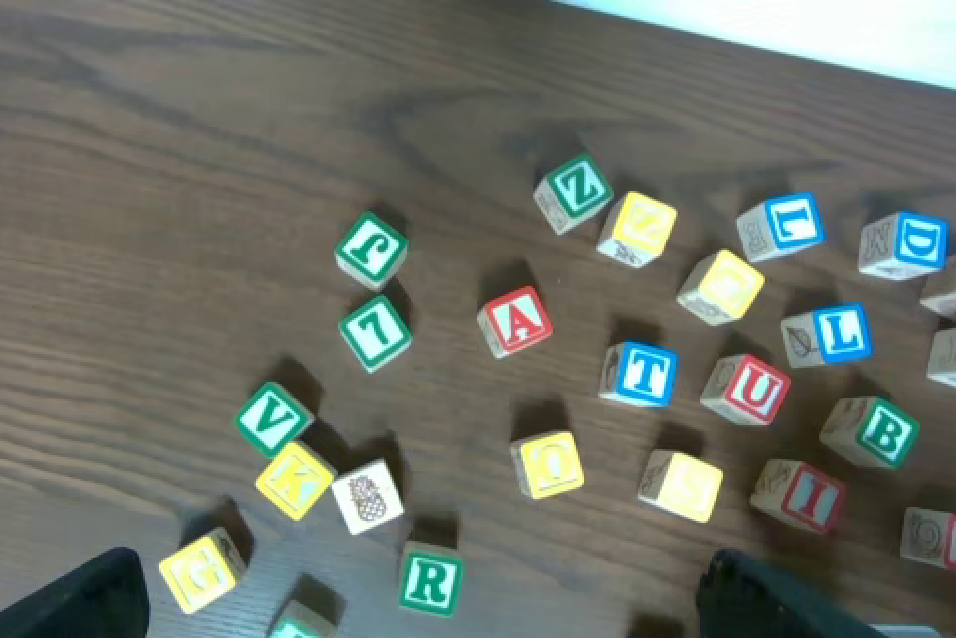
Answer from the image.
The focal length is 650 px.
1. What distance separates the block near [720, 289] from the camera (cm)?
about 36.1 centimetres
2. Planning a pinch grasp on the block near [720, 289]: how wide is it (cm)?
about 3.7 centimetres
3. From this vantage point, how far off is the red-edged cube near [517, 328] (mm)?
about 352 millimetres
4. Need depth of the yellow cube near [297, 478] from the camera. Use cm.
about 33.7 centimetres
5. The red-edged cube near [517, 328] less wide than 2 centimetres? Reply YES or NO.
NO
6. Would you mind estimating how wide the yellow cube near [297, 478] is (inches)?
about 1.2 inches
